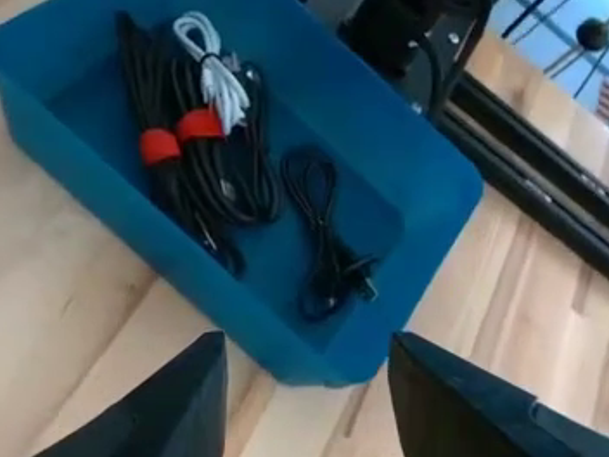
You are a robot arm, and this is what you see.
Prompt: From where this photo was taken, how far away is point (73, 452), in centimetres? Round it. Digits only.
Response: 6

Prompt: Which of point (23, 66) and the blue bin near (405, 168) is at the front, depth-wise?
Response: point (23, 66)

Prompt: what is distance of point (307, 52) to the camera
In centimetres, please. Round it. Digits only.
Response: 39

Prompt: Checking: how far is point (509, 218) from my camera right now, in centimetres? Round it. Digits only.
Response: 48

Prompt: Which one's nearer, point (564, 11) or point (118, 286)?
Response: point (118, 286)

